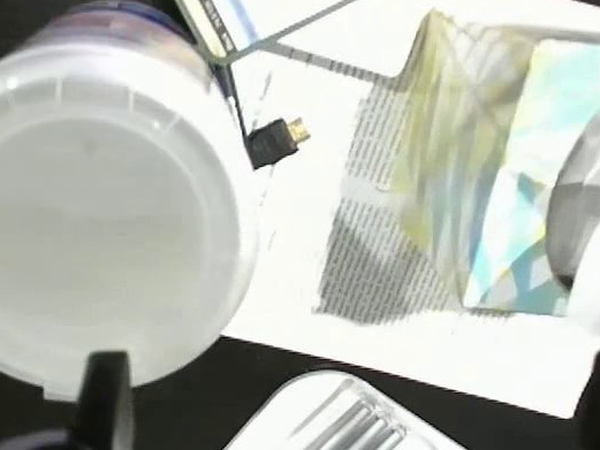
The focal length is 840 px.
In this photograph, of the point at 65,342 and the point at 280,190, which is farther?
the point at 280,190

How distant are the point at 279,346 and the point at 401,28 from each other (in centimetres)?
19.3

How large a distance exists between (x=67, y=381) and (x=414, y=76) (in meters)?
0.275

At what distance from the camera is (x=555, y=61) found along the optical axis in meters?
0.337

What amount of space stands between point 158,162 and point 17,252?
50mm

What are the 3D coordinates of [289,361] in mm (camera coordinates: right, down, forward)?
(-7, 84, 511)

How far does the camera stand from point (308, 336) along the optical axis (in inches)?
19.94

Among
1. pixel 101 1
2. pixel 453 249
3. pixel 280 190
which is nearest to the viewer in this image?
pixel 453 249

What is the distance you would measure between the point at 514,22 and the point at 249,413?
0.267 meters

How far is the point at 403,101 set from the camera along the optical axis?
0.468 meters

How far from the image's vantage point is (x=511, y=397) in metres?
0.544

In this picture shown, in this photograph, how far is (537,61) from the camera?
0.336m

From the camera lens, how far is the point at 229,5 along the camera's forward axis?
1.336 ft

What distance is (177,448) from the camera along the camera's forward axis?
518 millimetres

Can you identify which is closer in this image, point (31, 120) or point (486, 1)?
point (31, 120)

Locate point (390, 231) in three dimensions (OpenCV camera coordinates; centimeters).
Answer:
(5.1, 0.5, 49.5)

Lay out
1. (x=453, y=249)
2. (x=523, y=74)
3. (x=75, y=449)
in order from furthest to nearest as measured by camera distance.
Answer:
1. (x=453, y=249)
2. (x=523, y=74)
3. (x=75, y=449)

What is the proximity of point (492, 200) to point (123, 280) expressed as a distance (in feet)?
0.543

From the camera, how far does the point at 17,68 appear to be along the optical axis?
0.220 metres

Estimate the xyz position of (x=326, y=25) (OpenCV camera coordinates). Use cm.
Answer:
(1.2, -10.0, 44.1)

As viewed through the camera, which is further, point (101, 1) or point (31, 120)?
point (101, 1)

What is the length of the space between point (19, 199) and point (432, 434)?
14.78 inches

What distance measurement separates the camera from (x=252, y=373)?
509mm
